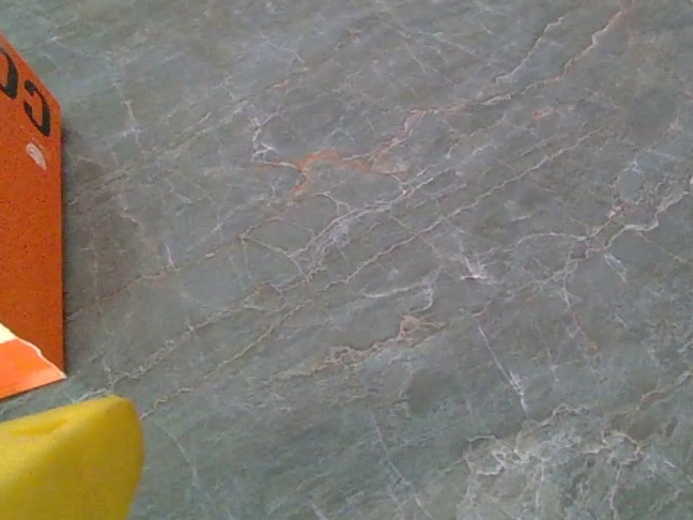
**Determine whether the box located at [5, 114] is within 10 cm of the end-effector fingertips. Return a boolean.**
false

